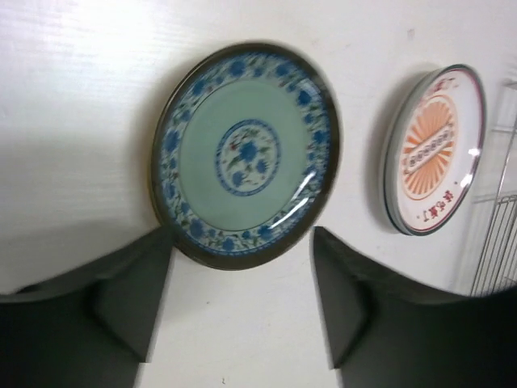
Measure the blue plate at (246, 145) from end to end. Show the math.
Actual size ≈ 14.9 cm
Endpoints: (208, 264), (280, 48)
Apparent size = √((280 - 208)² + (264 - 48)²) = 228 px
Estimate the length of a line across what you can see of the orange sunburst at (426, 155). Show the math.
Actual size ≈ 11.2 cm
Endpoints: (416, 200), (441, 95)
Apparent size = √((441 - 416)² + (200 - 95)²) = 108 px
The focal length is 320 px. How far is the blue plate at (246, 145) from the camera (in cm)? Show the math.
Distance = focal length · actual size / apparent size = 320 · 14.9 / 228 = 20.9 cm
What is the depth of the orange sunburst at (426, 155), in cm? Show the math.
Distance = focal length · actual size / apparent size = 320 · 11.2 / 108 = 33.2 cm
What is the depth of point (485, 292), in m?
0.614
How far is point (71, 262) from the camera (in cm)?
18.3
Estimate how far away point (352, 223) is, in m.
0.322
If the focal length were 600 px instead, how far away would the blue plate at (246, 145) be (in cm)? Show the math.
Distance = focal length · actual size / apparent size = 600 · 14.9 / 228 = 39.2 cm
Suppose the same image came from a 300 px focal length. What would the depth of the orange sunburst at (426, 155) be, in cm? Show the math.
Distance = focal length · actual size / apparent size = 300 · 11.2 / 108 = 31.1 cm
